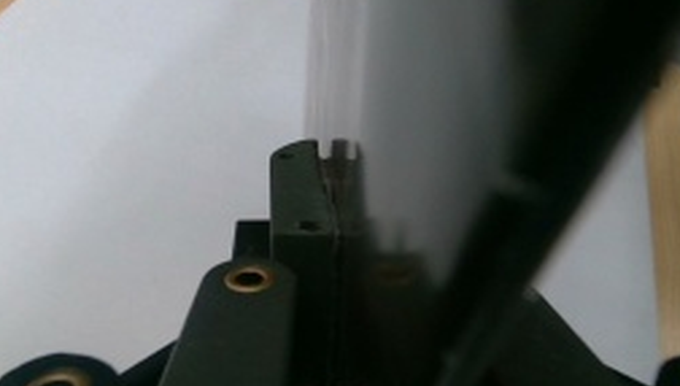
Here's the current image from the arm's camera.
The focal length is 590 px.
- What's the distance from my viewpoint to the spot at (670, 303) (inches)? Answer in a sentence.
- I'd estimate 12.9 inches.
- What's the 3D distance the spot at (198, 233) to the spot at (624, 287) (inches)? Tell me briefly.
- Somewhere around 9.3 inches.
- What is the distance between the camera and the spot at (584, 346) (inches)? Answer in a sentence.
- The depth is 2.7 inches.
